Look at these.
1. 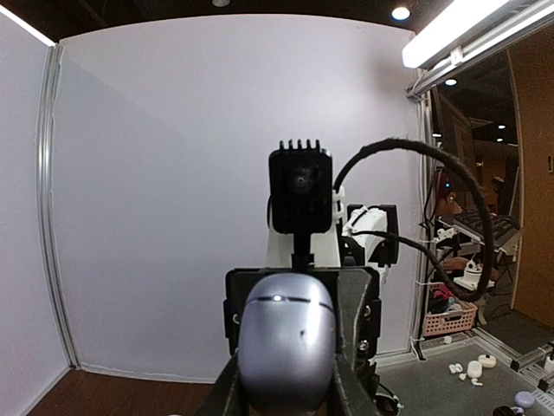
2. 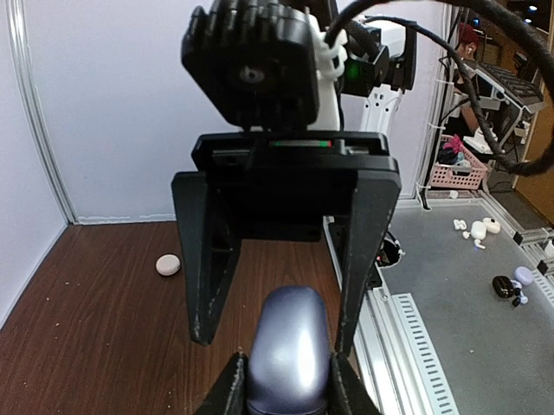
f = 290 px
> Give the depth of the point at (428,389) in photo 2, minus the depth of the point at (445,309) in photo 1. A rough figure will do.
-0.53 m
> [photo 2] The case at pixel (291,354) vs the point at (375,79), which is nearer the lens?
the case at pixel (291,354)
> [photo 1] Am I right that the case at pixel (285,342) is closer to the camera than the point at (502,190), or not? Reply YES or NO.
YES
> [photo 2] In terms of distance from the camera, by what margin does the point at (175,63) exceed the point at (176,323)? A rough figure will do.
about 0.09 m
